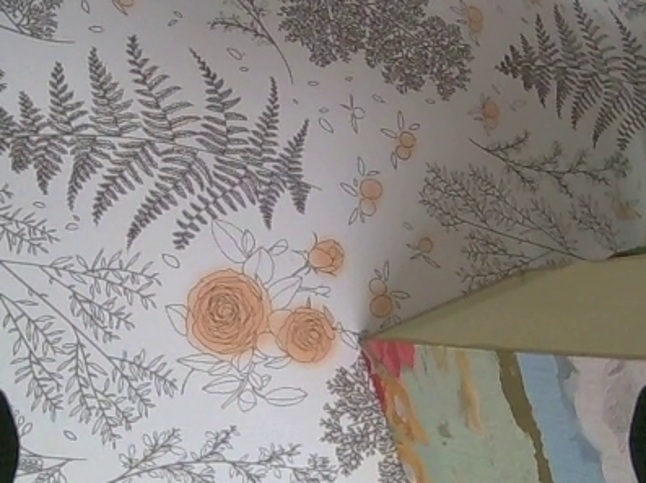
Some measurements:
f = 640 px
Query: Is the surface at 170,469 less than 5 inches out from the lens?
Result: no
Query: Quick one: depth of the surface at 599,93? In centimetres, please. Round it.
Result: Roughly 41 centimetres.
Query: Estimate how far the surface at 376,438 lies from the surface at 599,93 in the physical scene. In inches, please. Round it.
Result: Looks like 10 inches.
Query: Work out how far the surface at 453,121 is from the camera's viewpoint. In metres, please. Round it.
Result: It's 0.36 metres away.
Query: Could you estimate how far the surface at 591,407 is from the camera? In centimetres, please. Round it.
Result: 19 centimetres or so.
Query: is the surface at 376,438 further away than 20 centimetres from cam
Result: yes
